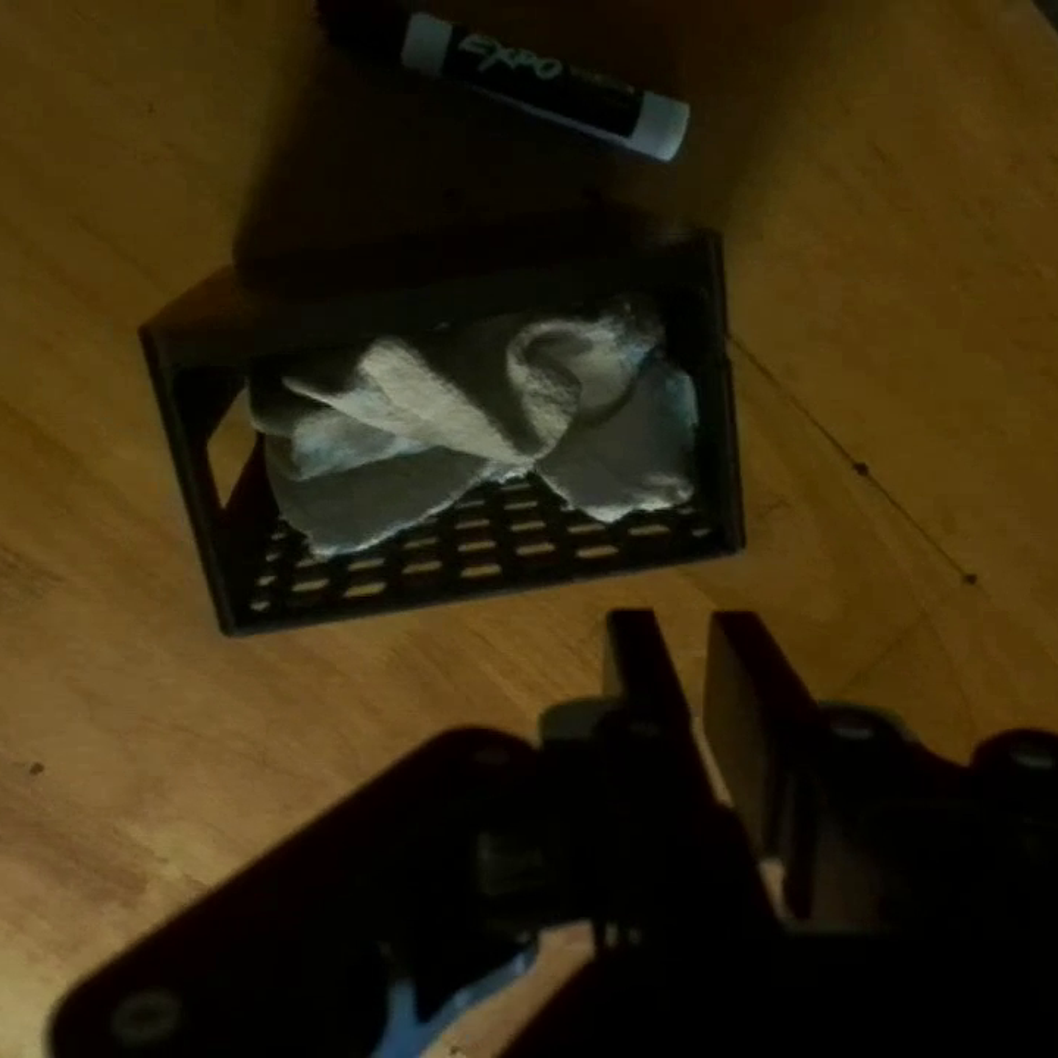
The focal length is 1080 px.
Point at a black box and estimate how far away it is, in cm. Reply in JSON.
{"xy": [303, 303], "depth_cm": 25.3}
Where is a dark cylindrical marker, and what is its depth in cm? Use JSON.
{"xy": [565, 93], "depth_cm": 34.1}
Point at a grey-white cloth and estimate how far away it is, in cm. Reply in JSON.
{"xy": [401, 420], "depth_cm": 27.7}
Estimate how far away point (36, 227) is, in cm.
35.9
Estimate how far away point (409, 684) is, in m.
0.428
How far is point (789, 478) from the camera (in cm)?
40.9
